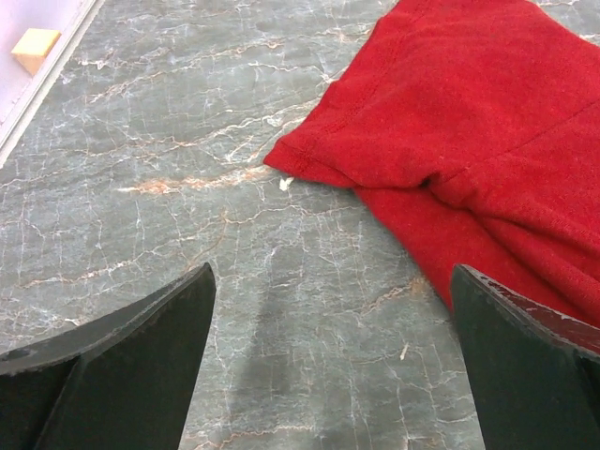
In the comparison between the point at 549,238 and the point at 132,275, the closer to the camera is the point at 549,238.
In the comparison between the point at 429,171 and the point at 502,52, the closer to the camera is the point at 429,171.
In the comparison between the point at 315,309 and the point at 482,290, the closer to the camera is the point at 482,290.
